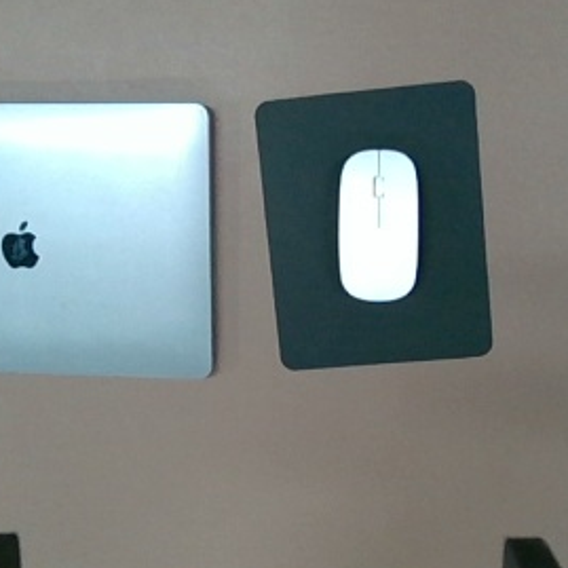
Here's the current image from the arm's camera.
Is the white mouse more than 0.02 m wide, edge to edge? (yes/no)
Yes

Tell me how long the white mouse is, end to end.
close to 0.113 m

